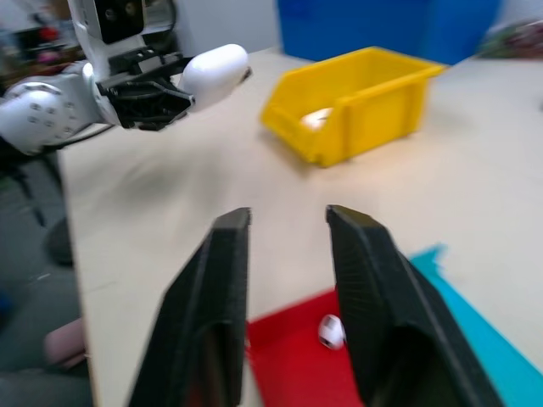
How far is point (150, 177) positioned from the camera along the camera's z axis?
0.418 m

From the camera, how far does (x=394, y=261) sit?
67 mm

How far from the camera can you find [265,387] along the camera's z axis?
198mm

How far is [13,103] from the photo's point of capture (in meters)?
0.281

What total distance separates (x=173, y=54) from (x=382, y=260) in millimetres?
277

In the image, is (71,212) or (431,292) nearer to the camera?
(431,292)

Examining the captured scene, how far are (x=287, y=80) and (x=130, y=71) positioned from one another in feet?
0.680

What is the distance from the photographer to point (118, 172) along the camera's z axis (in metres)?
0.438

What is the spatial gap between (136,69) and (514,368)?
1.045 ft

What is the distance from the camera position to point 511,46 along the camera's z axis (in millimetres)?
565

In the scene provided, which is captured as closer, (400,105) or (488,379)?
(488,379)

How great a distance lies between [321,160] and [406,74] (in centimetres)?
16.0

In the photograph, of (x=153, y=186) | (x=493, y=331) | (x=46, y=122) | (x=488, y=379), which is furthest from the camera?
(x=153, y=186)

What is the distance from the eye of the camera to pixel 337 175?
1.227 ft

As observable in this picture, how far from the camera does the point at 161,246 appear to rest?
31.5cm

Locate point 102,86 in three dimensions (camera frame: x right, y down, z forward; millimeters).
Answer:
(-124, -86, 248)

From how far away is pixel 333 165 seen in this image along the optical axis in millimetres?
389

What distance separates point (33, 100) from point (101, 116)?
55mm

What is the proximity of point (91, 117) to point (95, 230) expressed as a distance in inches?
4.55

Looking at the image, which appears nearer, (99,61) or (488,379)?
(488,379)

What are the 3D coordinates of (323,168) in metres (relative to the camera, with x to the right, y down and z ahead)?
(0.064, -0.038, 0.387)

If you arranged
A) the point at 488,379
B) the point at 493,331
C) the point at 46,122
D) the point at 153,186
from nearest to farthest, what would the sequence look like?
the point at 488,379 → the point at 493,331 → the point at 46,122 → the point at 153,186

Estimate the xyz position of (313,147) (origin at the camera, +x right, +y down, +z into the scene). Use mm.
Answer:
(47, -57, 350)
